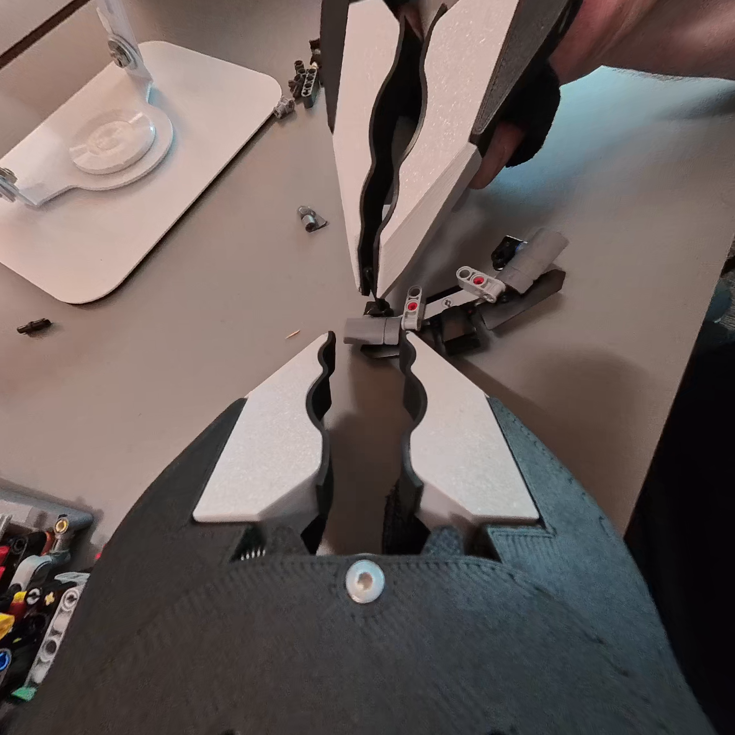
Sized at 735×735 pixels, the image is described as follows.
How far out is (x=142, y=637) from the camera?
0.142 feet

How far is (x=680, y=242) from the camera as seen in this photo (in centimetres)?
17.6

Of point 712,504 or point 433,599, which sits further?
point 712,504

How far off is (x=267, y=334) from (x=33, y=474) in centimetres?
14.2

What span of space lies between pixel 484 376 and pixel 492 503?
0.11 metres

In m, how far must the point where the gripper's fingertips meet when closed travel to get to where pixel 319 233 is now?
0.09

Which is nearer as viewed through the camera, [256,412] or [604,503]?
[256,412]

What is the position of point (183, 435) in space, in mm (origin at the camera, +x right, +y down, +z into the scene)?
(-98, 36, 164)

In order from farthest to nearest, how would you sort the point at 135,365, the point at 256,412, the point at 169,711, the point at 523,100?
the point at 135,365, the point at 523,100, the point at 256,412, the point at 169,711

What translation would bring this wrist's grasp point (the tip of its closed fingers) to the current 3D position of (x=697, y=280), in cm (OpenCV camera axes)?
(17.9, -3.2, 1.6)

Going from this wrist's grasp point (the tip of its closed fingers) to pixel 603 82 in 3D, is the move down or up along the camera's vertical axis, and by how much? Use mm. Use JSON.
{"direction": "up", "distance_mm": 186}

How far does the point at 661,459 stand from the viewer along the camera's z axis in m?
0.14

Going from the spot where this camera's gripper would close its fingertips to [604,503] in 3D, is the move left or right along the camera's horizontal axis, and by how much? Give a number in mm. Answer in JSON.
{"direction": "right", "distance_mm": 107}

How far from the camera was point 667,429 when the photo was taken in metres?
0.15

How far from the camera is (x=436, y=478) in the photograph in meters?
0.07

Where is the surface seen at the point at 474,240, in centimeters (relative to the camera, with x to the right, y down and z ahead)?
(6.5, -7.7, 18.7)

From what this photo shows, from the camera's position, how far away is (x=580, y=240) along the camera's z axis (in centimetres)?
18.1

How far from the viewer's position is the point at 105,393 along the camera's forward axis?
0.575 ft

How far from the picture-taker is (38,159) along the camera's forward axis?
232mm

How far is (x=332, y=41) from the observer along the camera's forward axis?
0.390 feet

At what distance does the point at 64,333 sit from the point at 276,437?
0.20 meters

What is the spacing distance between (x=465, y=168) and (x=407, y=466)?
10.2 centimetres

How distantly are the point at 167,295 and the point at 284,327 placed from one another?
8.1 cm

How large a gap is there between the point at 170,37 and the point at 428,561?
17.35 inches

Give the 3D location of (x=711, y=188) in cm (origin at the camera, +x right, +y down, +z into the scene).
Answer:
(20.6, -10.7, 18.4)

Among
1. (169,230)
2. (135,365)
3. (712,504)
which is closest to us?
(712,504)

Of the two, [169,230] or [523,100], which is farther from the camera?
[169,230]
